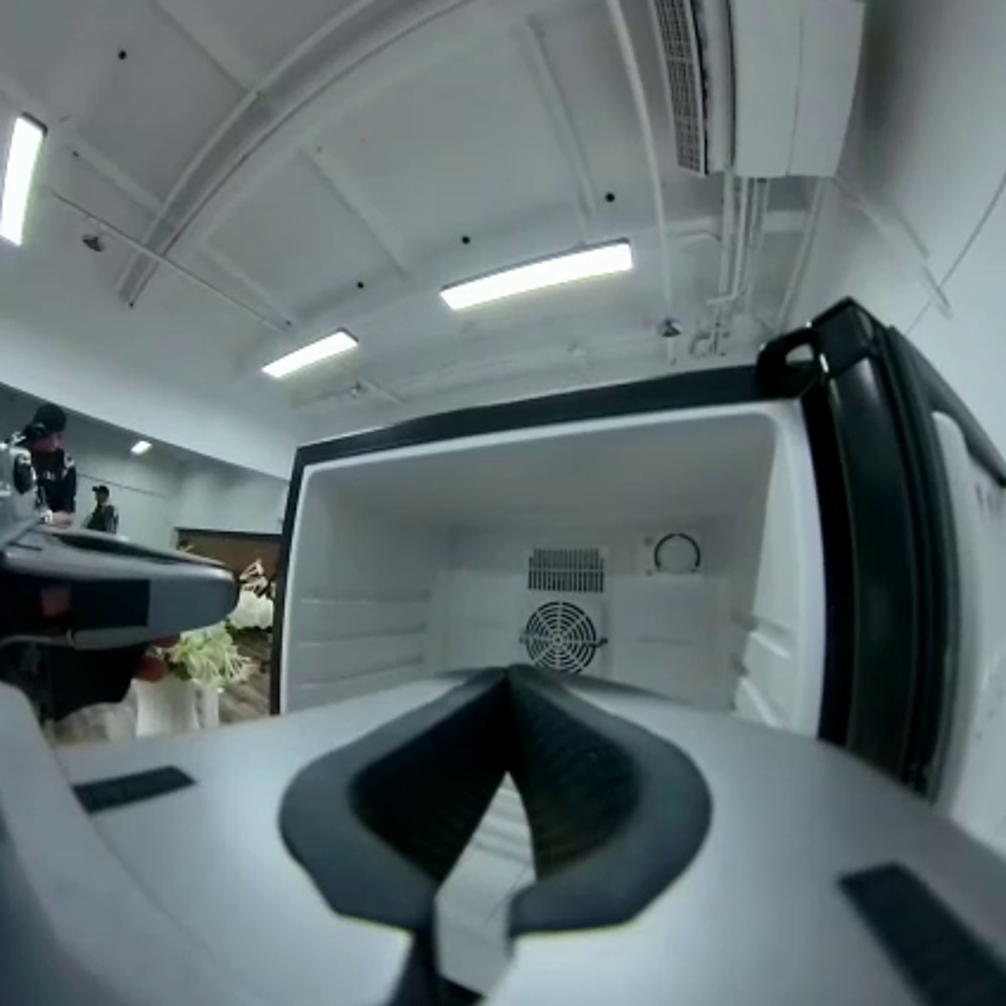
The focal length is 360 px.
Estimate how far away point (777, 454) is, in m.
0.159
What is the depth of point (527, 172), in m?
1.807
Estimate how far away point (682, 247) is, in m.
2.045
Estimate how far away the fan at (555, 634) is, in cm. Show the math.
Real size ≈ 8.0 cm
Endpoints: (525, 624), (595, 647)
Apparent size = √((595 - 525)² + (647 - 624)²) = 74 px
Distance from the camera = focal length × real size / apparent size = 360 × 8.0 / 74 = 38.9 cm
